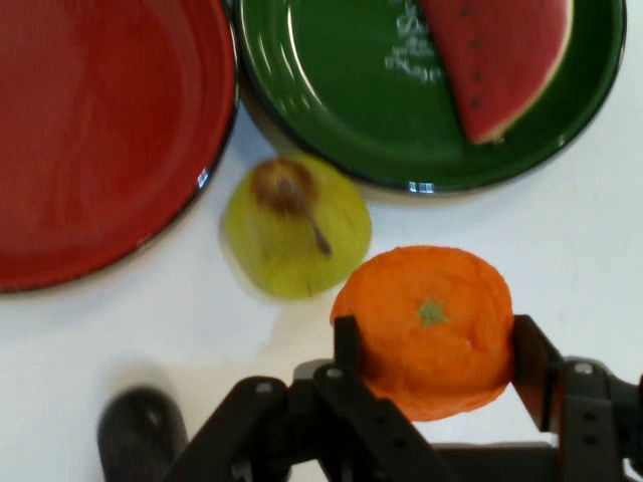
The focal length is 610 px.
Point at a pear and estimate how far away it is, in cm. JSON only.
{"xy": [297, 220], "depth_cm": 27.4}
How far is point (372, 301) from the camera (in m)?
0.177
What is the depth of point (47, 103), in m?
0.358
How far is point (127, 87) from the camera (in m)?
0.361
